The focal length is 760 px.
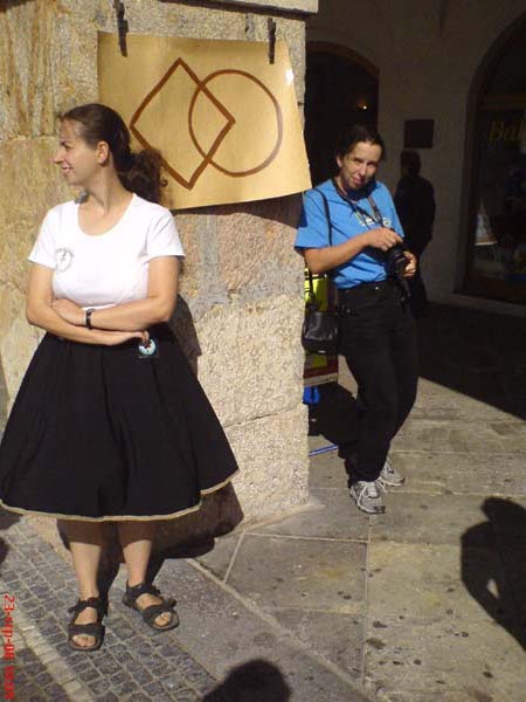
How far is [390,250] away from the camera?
3457 millimetres

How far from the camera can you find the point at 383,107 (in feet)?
29.3

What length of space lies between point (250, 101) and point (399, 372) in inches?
57.3

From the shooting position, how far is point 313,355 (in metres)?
4.61

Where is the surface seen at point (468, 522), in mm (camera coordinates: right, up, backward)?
(984, -821, -3660)

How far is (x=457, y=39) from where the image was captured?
8.19 meters

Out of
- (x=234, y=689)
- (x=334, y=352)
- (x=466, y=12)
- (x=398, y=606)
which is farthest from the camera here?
(x=466, y=12)

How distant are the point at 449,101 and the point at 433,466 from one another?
5.39 metres

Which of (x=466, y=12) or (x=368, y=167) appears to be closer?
(x=368, y=167)

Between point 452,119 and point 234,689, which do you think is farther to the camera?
point 452,119

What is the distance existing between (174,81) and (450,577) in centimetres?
228

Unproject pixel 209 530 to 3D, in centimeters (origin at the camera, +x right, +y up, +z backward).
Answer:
(-24, -82, -349)

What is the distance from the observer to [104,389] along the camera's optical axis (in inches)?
101

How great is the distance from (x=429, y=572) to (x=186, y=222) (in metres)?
1.77

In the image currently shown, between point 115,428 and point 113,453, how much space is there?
8 cm

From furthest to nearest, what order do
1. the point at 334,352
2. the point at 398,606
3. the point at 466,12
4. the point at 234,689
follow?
the point at 466,12
the point at 334,352
the point at 398,606
the point at 234,689

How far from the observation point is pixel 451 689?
8.30 feet

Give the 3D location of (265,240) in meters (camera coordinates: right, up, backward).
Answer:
(0.01, 0.49, -3.36)

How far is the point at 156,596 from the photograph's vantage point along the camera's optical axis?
114 inches

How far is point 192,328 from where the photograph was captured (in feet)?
10.5

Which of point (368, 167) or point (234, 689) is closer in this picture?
point (234, 689)

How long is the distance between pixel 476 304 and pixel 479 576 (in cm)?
572

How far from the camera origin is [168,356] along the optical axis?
2.68m
